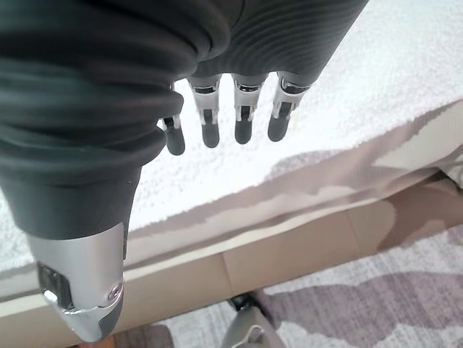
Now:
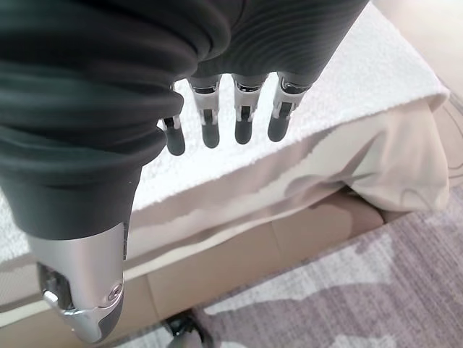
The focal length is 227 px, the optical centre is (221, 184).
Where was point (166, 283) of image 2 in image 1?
[240, 263]
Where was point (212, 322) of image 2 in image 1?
[272, 302]
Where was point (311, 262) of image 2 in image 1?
[379, 253]
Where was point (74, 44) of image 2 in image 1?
on the gripper
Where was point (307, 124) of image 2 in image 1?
[416, 104]
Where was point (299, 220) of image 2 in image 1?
[380, 209]
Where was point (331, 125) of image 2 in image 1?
[443, 105]
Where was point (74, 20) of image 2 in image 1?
on the gripper
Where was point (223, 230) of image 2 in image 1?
[297, 215]
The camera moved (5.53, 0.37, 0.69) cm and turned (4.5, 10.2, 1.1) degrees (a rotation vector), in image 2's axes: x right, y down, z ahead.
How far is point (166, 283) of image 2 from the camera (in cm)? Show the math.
In image 1: (240, 263)
Lens distortion: small
With the camera's turn undone = (240, 263) rotated by (-4.5, -10.2, -1.1) degrees = (201, 284)
Shift in x = 201 − 166 = 35 px
Pixels from centre = 201 − 221 = -20 px
Depth = (focal length × move right − pixels from centre × move ahead) ÷ shift = (227 × 5.53 − (-20) × 0.69) ÷ 35 = (1255.31 − (-13.8)) ÷ 35 = 1269.11 ÷ 35 = 36.3 cm
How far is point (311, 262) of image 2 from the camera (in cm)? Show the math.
In image 1: (379, 253)
Lens distortion: small
With the camera's turn undone = (379, 253) rotated by (-4.5, -10.2, -1.1) degrees = (329, 263)
Shift in x = 329 − 311 = 18 px
Pixels from centre = 329 − 221 = 108 px
Depth = (focal length × move right − pixels from centre × move ahead) ÷ shift = (227 × 5.53 − 108 × 0.69) ÷ 18 = (1255.31 − 74.52) ÷ 18 = 1180.79 ÷ 18 = 65.6 cm
